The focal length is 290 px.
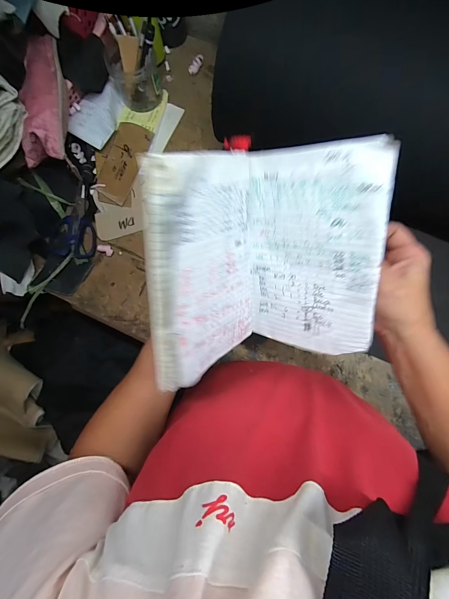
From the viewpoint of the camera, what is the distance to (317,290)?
0.942 ft

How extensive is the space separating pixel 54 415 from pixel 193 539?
71.3 centimetres

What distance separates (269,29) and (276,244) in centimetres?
41.7

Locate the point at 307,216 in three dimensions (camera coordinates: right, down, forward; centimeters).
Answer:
(7.4, -7.5, 25.6)

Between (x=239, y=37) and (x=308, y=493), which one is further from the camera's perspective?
(x=239, y=37)

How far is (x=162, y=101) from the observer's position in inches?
23.15

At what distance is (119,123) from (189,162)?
0.507m

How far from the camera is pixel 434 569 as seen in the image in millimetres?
139

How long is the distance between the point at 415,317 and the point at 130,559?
27.7 centimetres

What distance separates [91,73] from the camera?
0.520 m

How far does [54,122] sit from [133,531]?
55.5 cm

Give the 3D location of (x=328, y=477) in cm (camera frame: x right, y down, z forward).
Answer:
(6.8, 11.6, 18.6)

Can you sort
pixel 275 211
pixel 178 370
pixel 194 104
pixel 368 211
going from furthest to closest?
pixel 194 104 > pixel 275 211 > pixel 178 370 > pixel 368 211

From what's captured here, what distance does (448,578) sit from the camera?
136mm

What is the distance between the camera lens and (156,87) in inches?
21.99

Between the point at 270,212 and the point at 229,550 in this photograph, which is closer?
the point at 229,550

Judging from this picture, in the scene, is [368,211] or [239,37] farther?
[239,37]

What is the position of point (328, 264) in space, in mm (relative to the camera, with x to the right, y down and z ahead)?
(98, -33, 268)

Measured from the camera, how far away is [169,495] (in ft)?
0.598

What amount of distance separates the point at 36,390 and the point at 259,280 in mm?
651

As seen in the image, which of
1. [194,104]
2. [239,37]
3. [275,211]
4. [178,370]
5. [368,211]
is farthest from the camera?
[194,104]

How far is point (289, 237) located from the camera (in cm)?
28.0

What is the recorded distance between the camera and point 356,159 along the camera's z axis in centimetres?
21.3
